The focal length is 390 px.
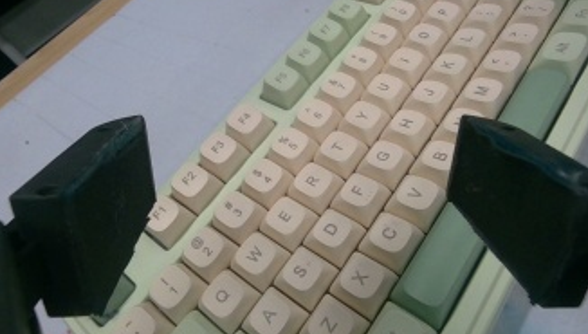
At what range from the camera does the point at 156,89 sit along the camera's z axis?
0.283m

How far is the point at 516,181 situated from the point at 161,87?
0.833 ft

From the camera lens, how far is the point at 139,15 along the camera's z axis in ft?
1.172

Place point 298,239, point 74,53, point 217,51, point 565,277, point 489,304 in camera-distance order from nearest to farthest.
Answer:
point 565,277, point 489,304, point 298,239, point 217,51, point 74,53

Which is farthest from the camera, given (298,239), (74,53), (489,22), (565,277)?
(74,53)

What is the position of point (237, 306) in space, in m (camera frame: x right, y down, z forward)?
(-0.020, 0.049, 0.139)

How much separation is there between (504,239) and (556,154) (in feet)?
0.067

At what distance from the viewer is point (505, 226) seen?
0.085 metres

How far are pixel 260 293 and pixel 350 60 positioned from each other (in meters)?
0.115

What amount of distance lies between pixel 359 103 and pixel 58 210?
0.445ft

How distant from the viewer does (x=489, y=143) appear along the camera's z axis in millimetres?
89

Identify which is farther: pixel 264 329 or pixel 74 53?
pixel 74 53

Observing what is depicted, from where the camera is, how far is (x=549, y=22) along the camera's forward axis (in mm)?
180

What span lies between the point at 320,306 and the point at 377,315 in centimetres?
1.9

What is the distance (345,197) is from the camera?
15.2 cm

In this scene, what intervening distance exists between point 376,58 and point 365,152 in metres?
0.051

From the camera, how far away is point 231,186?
0.171m

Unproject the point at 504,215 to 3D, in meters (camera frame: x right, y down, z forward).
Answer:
(0.045, 0.011, 0.086)

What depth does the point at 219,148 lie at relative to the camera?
175 mm

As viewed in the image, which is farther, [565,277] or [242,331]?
[242,331]

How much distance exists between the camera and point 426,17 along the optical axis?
0.199 metres

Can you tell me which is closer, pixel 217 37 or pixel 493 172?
pixel 493 172

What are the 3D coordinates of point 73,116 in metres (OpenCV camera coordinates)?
(-0.169, -0.039, 0.292)
